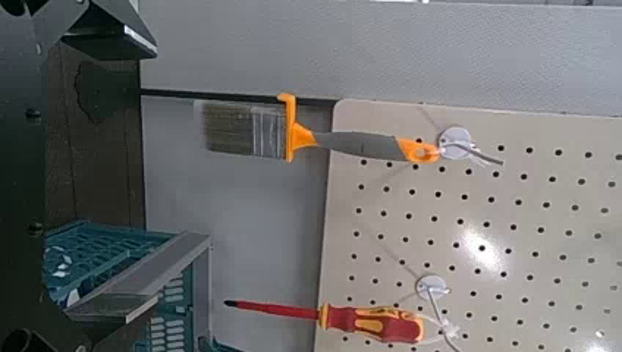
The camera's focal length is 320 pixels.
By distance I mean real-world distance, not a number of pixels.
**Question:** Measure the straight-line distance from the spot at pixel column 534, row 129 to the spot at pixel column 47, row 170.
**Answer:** 50 centimeters

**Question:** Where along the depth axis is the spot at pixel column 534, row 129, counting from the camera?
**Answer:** 33 centimeters

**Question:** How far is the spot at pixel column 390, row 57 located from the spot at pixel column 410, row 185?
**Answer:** 15 centimeters

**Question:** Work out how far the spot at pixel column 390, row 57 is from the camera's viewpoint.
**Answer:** 37 centimeters

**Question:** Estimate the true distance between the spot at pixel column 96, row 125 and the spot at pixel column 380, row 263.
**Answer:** 37 centimeters

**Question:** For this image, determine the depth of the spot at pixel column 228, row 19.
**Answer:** 38 centimeters

